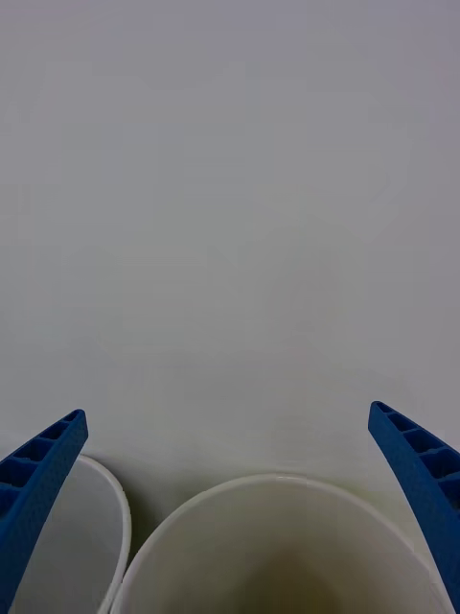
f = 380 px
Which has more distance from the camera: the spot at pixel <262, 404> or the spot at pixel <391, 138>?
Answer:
the spot at pixel <262, 404>
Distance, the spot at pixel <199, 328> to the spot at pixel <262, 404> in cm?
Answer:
about 7.7 cm
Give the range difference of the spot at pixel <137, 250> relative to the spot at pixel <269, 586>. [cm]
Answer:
about -5.9 cm
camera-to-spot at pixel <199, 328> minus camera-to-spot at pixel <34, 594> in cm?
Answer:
about -6.5 cm
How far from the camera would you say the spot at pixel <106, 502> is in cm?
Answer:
about 31.5 cm
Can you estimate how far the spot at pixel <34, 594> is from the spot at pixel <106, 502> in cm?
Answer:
about 12.6 cm
